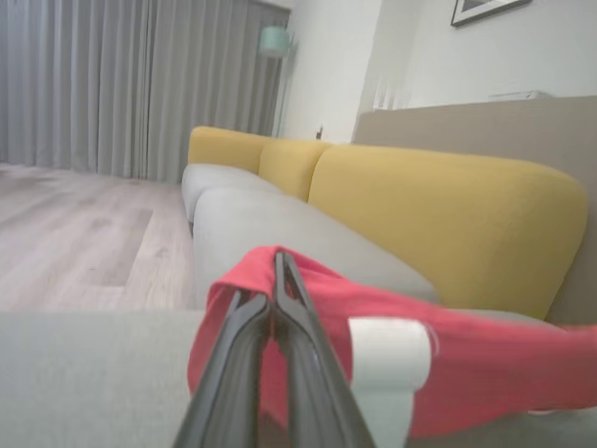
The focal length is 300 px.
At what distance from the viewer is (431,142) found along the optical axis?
4.543ft

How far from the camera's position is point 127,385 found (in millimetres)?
254

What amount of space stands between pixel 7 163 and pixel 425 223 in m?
3.763

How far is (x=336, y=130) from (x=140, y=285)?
1.623 meters

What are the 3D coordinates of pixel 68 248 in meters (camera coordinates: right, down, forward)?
(-1.053, 0.111, 1.287)

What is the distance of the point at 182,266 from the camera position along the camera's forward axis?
1354mm

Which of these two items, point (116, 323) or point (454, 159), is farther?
point (454, 159)

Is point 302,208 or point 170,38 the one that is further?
point 170,38

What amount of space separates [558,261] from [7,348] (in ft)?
3.554

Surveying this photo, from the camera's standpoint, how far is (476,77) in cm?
151.1

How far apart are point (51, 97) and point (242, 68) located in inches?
76.61

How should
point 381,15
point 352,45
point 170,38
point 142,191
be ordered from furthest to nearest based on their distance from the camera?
point 170,38
point 142,191
point 352,45
point 381,15

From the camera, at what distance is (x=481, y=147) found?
1151mm

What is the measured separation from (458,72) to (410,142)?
1.548 ft

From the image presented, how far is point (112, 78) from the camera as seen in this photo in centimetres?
289.7

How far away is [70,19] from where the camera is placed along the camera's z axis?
265.7cm

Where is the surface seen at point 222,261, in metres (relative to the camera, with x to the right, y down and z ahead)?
(-0.177, 0.089, 0.699)

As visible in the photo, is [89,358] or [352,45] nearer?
[89,358]

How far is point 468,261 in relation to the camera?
0.794 m

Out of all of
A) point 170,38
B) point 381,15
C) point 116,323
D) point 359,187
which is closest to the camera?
point 116,323

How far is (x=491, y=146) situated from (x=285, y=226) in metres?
0.778

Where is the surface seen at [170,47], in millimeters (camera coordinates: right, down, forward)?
(-1298, -1792, 3017)

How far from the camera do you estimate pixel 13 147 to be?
8.931ft
